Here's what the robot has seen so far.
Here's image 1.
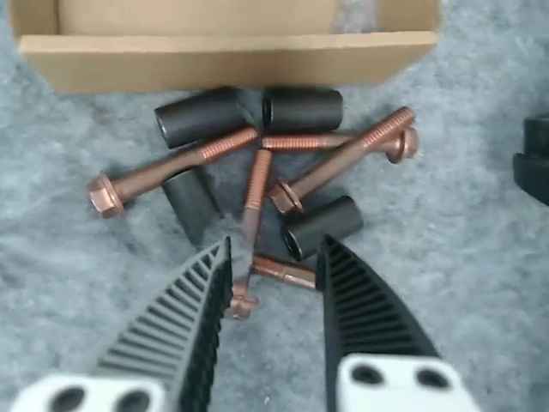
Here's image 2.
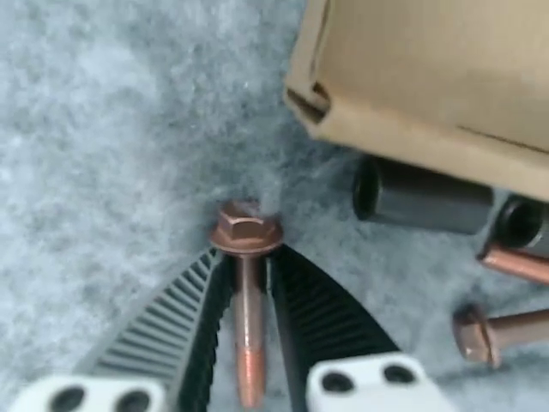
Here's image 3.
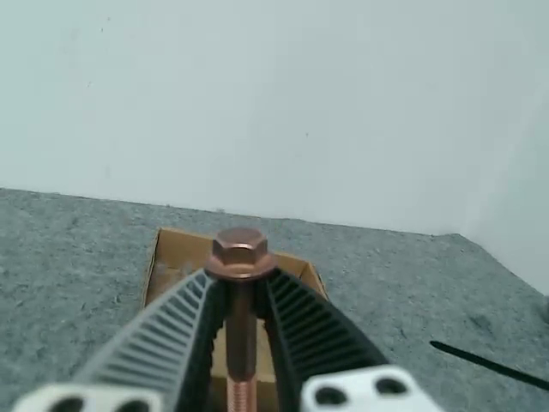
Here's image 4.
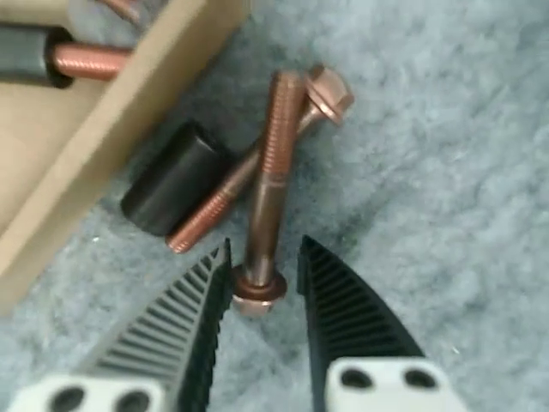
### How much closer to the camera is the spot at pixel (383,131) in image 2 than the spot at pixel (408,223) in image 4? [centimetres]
4.1 centimeters.

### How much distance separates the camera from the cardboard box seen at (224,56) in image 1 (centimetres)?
15.1 centimeters.

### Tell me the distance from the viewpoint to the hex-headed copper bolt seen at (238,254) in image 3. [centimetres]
11.5 centimeters.

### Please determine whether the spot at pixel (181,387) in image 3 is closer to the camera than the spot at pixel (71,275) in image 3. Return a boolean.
True

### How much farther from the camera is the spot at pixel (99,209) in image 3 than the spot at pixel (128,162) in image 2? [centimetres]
31.1 centimeters.

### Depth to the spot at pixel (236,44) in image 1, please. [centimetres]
14.6 centimeters.

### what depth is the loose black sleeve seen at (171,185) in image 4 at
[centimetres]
11.3 centimeters.

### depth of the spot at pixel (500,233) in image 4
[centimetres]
12.1 centimeters.

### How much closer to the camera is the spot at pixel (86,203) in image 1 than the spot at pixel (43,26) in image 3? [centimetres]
19.4 centimeters.

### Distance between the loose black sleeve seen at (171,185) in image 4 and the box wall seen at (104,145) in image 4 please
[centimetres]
2.6 centimeters.

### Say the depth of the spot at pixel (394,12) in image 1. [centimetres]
18.7 centimeters.

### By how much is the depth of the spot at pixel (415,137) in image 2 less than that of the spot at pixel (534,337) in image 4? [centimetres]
4.5 centimeters.

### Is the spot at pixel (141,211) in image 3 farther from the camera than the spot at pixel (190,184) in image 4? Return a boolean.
True

